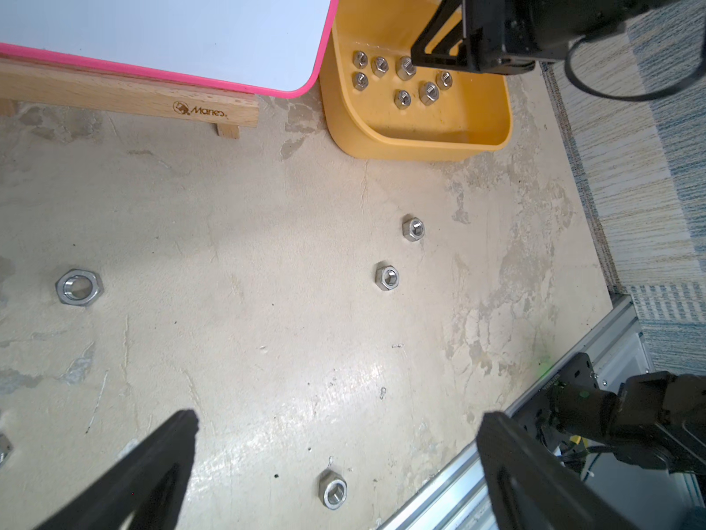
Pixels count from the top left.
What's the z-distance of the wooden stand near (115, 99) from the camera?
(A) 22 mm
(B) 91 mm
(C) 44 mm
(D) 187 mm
(D)
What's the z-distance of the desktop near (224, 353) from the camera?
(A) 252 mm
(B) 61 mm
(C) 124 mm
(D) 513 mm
(A)
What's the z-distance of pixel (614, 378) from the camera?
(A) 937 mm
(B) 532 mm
(B)
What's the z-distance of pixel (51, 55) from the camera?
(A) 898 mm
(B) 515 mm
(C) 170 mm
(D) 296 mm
(C)
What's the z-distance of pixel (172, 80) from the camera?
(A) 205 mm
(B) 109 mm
(A)
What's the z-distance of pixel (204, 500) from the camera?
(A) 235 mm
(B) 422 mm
(A)
